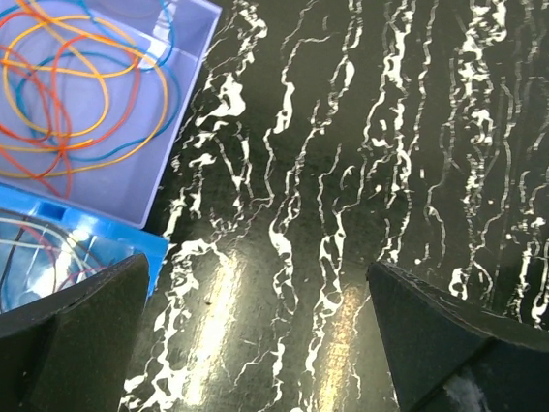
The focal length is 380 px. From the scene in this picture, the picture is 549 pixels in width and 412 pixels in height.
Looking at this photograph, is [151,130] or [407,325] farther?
[151,130]

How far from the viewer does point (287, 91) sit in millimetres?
369

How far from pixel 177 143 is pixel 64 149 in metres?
0.090

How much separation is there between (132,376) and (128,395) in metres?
0.015

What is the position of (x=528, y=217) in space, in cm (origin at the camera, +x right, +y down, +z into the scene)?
(31.1, 1.4, 46.6)

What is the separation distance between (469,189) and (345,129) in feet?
0.559

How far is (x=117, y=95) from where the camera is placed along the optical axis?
0.313m

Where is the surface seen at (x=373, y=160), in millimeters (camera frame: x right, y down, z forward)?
(102, -47, 396)

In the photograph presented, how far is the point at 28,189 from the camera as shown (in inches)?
11.06

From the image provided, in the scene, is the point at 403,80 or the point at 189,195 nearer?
the point at 189,195

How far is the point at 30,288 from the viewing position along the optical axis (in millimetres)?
278

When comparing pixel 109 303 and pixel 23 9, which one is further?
pixel 23 9

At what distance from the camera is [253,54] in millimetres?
360

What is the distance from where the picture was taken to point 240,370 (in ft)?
1.090

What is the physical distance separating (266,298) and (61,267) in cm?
17.3

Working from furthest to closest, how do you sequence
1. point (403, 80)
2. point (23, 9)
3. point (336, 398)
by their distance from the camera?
point (403, 80) > point (336, 398) > point (23, 9)

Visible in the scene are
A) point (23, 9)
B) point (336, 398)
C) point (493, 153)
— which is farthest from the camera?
point (493, 153)

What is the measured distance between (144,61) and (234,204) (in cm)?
14.4

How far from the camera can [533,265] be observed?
0.463 m

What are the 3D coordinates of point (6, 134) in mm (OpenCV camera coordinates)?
(-205, -55, 282)

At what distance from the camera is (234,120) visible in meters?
0.349

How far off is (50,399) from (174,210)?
0.249 meters

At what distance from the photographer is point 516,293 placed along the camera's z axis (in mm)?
450
